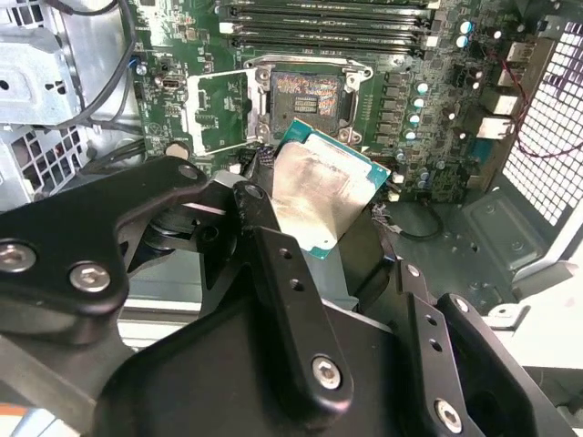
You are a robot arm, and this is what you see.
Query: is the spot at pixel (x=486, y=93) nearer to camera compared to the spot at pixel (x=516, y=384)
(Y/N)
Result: N
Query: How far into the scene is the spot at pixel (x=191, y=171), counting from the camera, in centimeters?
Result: 10.4 centimetres
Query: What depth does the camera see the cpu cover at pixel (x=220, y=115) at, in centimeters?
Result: 31.0 centimetres
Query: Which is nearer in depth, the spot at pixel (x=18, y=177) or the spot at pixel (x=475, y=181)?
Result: the spot at pixel (x=18, y=177)
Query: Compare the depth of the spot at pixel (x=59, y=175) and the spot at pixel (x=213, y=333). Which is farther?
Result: the spot at pixel (x=59, y=175)
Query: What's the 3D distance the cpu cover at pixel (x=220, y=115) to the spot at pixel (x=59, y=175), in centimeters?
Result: 14.6 centimetres
